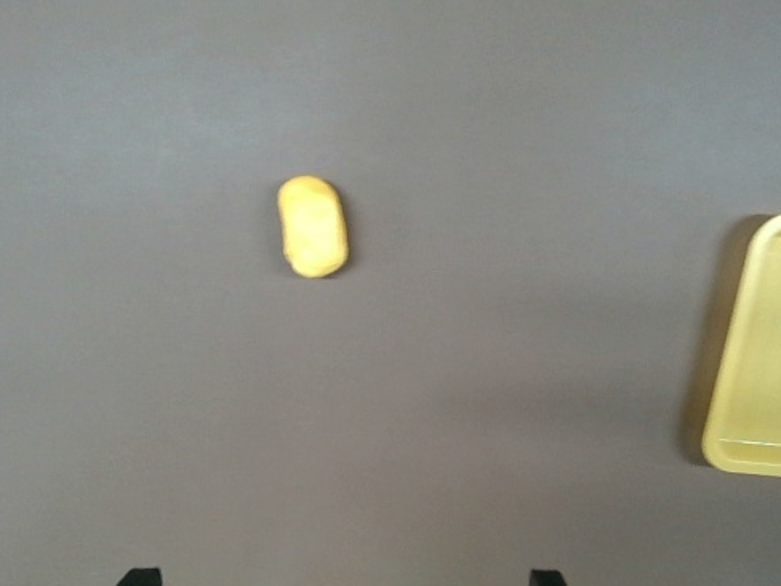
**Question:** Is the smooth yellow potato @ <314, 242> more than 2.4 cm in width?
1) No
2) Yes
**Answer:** 2)

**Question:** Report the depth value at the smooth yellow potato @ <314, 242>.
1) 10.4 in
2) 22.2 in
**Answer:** 2)

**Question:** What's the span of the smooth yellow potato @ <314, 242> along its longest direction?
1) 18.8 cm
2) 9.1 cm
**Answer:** 2)

